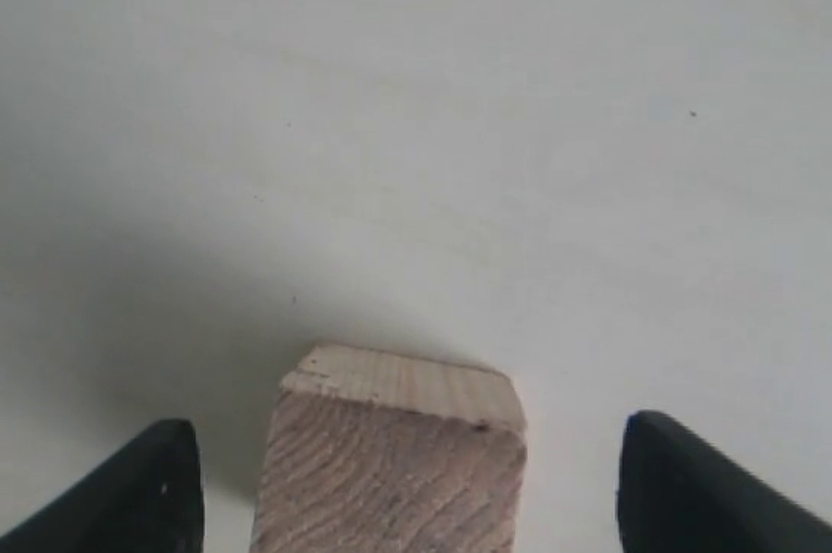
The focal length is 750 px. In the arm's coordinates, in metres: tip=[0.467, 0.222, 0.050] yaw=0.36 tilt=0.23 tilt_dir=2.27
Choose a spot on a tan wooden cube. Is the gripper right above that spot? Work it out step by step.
Tan wooden cube: pixel (381, 540)
Where the gripper would land: (418, 417)
Gap right in the picture ≈ -0.007 m
Gap up in the picture ≈ -0.024 m
Picture right, in the arm's axes = (cos(yaw), sin(yaw)) = (cos(0.36), sin(0.36)) = (0.936, 0.352)
Picture up, in the arm's axes = (-sin(yaw), cos(yaw)) = (-0.352, 0.936)
Move = gap right × picture right + gap up × picture up = -0.007 × (0.936, 0.352) + (-0.024) × (-0.352, 0.936) = (0.002, -0.025) m
New position = tip + move = (0.467, 0.222) + (0.002, -0.025) = (0.469, 0.197) m
Distance to move = √(0.002² + (-0.025)²) = 0.025 m
Lined up (within 0.02 m)? 0.025 ≥ 0.02, so no
